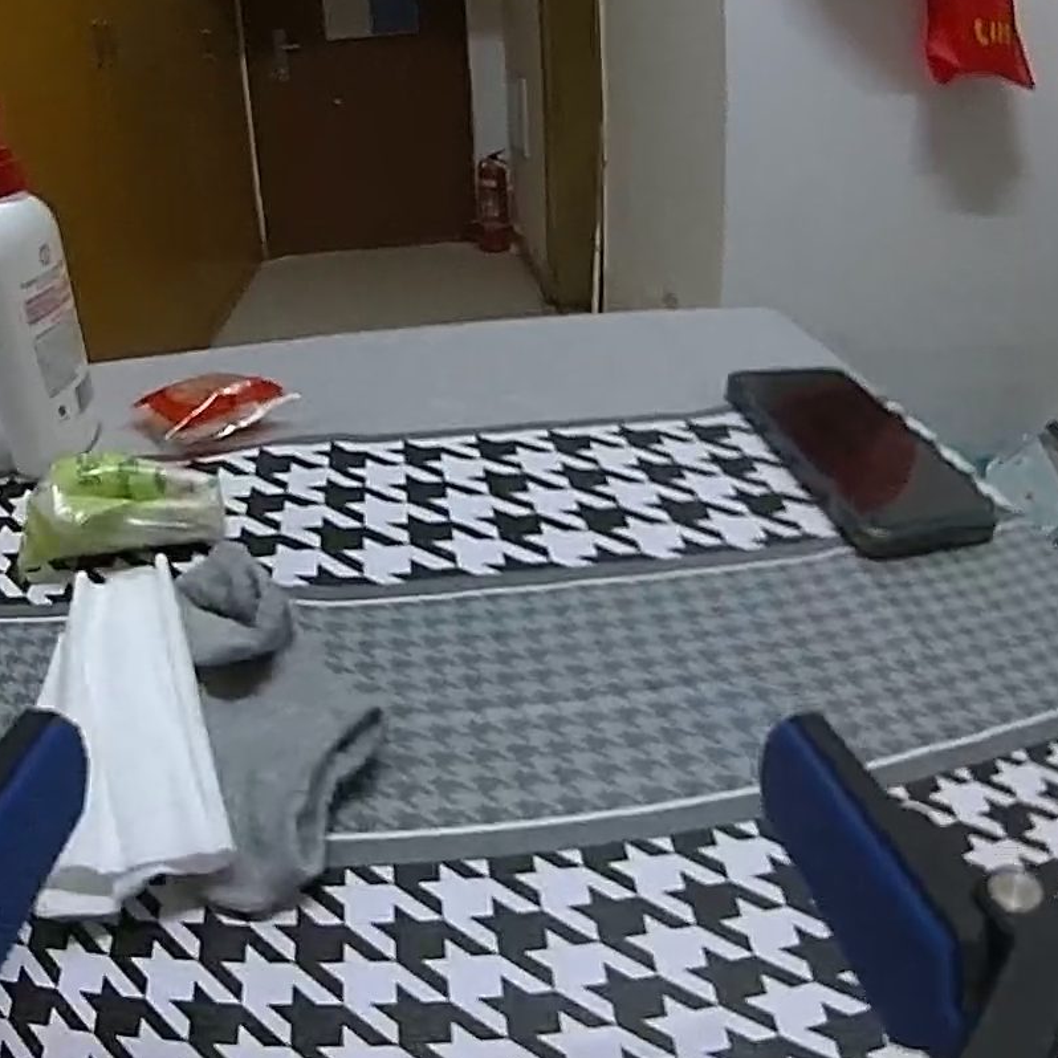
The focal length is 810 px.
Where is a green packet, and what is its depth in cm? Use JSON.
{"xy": [100, 505], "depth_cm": 31.2}
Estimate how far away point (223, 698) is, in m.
0.254
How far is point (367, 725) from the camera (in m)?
0.225
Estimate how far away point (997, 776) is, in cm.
19.0
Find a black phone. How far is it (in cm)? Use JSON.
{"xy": [887, 487], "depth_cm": 31.3}
